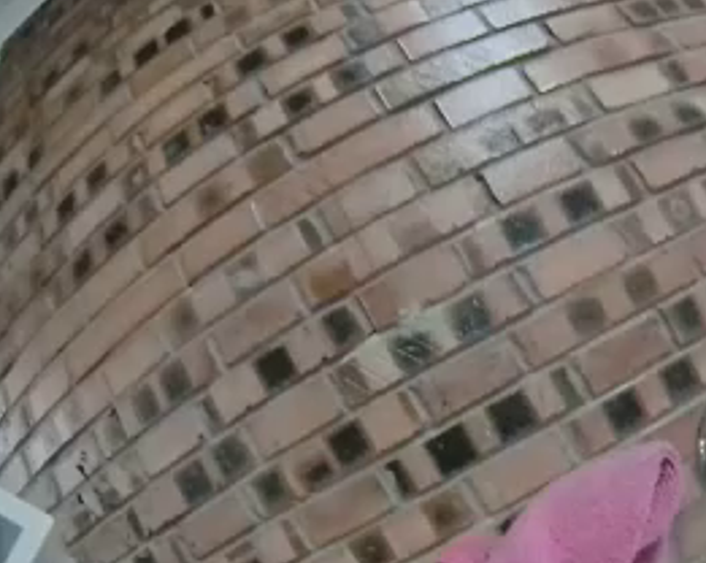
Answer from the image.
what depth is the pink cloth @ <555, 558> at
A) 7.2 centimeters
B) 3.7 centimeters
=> A) 7.2 centimeters
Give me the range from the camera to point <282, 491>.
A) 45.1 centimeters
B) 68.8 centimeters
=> A) 45.1 centimeters
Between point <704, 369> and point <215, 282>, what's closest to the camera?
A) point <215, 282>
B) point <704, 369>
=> B) point <704, 369>
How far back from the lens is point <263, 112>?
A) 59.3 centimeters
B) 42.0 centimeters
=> A) 59.3 centimeters
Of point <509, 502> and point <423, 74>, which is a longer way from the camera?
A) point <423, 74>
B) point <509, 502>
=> A) point <423, 74>
